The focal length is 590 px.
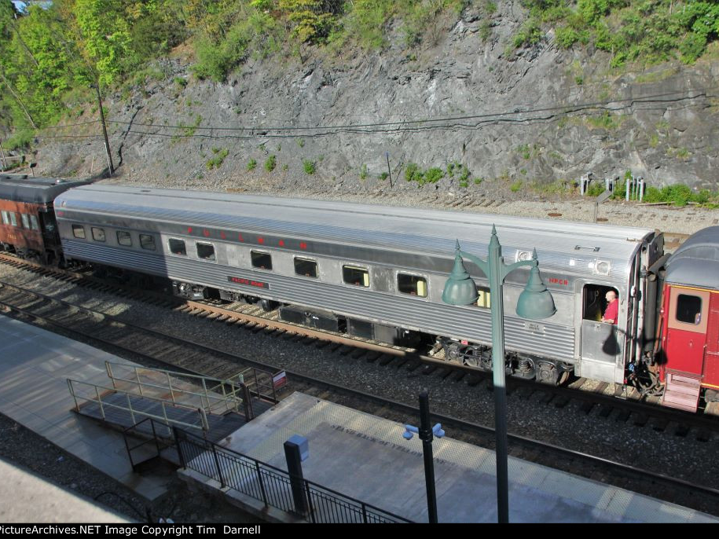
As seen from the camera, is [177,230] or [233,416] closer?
[233,416]

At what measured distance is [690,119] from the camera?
85.6 ft

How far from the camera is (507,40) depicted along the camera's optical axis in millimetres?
32455

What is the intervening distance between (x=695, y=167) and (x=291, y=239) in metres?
19.9

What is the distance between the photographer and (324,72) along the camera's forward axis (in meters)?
39.7

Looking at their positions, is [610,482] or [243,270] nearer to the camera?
[610,482]

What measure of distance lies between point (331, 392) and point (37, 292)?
1475cm

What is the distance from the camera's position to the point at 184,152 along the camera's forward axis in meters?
45.8

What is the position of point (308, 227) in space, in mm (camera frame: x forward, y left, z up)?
(15611, 1356, 1118)

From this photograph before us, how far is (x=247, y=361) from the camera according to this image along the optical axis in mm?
15756

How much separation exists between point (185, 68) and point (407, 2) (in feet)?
70.6

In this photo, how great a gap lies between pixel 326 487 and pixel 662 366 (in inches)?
272

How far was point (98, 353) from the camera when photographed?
16821 millimetres

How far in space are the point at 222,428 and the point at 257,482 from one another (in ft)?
7.64

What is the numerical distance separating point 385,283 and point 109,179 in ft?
133

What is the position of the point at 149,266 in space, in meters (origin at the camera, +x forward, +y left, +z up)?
(20.16, 7.16, 0.09)

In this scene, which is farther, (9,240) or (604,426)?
(9,240)

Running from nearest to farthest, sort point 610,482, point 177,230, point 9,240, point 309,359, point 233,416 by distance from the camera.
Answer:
point 610,482, point 233,416, point 309,359, point 177,230, point 9,240

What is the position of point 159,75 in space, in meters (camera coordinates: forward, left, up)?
(51.33, 17.35, 16.85)

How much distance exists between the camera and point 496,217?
47.7ft

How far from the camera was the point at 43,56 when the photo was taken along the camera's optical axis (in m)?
61.7

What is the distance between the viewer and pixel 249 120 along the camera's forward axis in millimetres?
42808

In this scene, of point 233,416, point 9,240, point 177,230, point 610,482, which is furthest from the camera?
point 9,240
